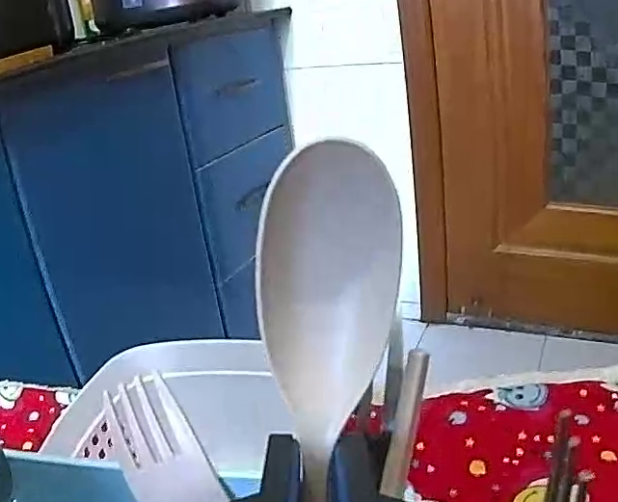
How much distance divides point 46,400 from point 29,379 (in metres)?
0.413

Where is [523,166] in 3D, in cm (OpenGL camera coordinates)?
(45.6, 18.7, -120.3)

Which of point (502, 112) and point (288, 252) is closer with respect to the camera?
point (288, 252)

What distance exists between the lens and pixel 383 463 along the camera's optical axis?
11.6 centimetres

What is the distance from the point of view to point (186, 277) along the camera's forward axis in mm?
1073

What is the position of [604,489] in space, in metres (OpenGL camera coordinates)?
(0.153, -0.120, -0.259)

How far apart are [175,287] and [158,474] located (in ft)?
3.024

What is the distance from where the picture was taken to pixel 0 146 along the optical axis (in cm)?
68.1

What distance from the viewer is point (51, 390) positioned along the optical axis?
0.398 m

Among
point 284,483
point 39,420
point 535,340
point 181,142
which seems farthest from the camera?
point 535,340

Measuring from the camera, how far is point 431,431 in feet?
1.038

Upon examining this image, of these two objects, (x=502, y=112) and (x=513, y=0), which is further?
(x=502, y=112)

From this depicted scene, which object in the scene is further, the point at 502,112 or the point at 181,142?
the point at 502,112

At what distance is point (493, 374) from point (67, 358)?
882 millimetres

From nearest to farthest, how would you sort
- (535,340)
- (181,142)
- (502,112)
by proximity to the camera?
1. (181,142)
2. (502,112)
3. (535,340)

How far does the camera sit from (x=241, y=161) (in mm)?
1210

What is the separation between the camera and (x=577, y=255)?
1224mm

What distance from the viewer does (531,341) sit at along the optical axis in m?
1.319

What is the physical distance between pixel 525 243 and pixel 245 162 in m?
0.641

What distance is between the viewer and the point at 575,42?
1047 millimetres

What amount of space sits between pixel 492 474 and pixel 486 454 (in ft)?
0.046

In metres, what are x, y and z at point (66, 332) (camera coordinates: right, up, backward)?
(-0.357, -0.115, -0.813)

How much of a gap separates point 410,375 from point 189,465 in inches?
2.40
